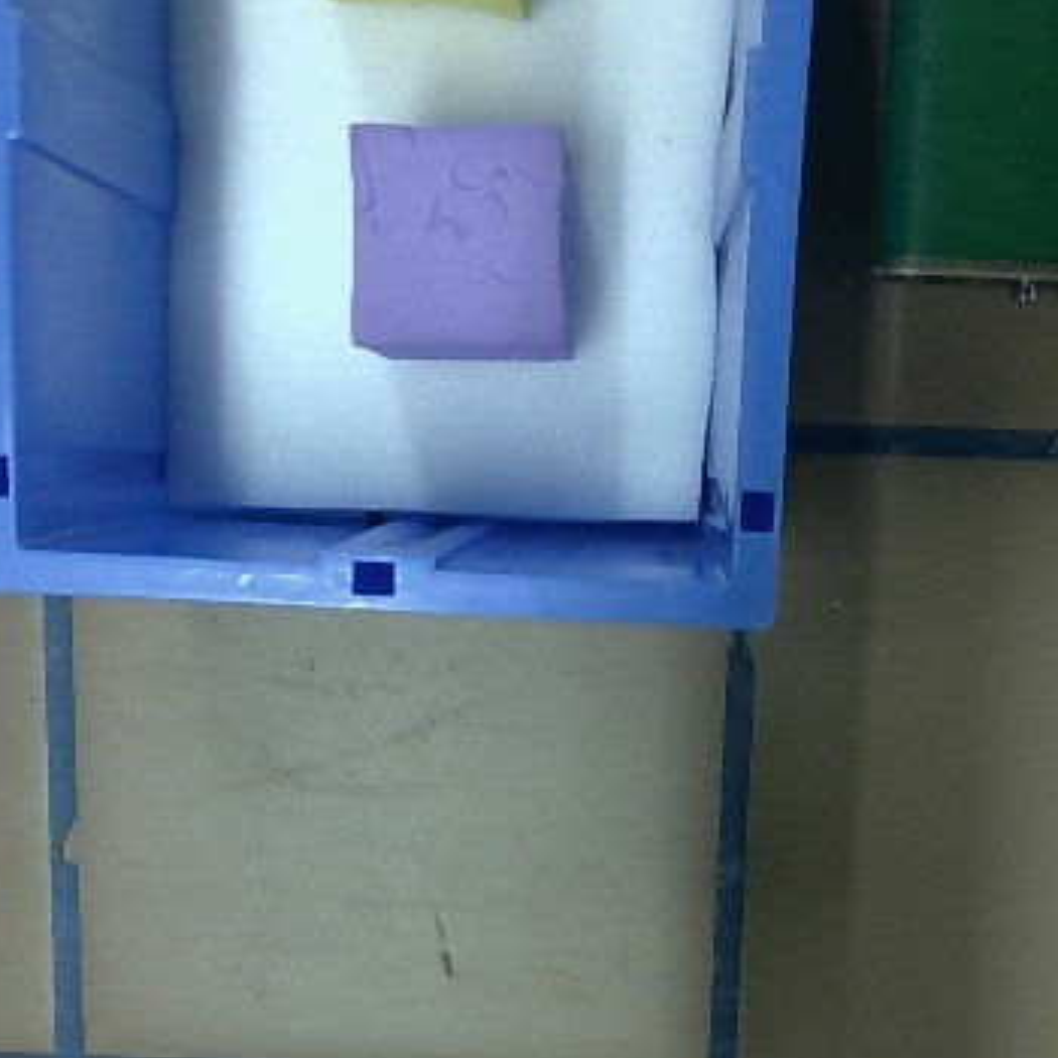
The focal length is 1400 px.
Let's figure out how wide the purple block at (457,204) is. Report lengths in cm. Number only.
5.3
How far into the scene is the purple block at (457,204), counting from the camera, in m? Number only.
0.350
